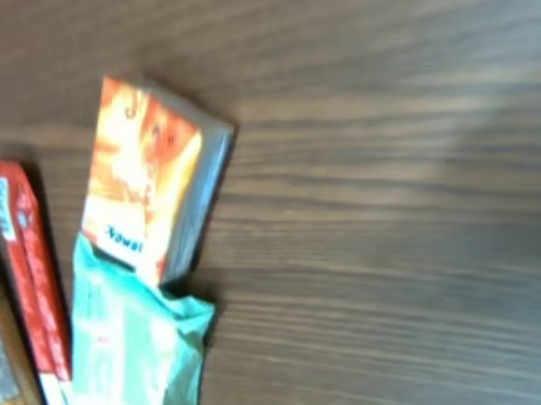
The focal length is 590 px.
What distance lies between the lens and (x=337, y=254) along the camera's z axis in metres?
0.236

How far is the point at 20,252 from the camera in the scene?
320 millimetres

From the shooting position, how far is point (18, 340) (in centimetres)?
34.8

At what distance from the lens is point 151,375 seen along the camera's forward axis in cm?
27.5

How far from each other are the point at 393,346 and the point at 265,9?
5.54 inches

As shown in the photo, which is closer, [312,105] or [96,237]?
[312,105]

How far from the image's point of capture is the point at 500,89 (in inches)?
7.47

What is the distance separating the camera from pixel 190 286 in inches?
11.03

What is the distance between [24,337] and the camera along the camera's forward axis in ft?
1.167

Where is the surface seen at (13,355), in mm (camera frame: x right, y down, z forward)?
(-146, 88, 344)

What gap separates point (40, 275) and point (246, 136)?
14.9 cm

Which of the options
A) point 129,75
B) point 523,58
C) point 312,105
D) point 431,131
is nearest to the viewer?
point 523,58

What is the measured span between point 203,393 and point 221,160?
0.125m

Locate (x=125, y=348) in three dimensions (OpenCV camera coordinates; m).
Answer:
(-0.067, 0.069, 0.278)

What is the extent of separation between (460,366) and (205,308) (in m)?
0.112

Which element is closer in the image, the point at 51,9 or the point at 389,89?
the point at 389,89

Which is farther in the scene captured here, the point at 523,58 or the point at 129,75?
the point at 129,75

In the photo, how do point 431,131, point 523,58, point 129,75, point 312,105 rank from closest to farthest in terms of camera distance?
1. point 523,58
2. point 431,131
3. point 312,105
4. point 129,75

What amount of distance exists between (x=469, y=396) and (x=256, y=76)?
0.498ft

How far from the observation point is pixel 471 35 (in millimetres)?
190

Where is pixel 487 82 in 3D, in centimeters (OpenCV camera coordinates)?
(7.2, -4.0, 19.1)

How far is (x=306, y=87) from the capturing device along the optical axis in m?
0.225

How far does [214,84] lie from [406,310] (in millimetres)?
120
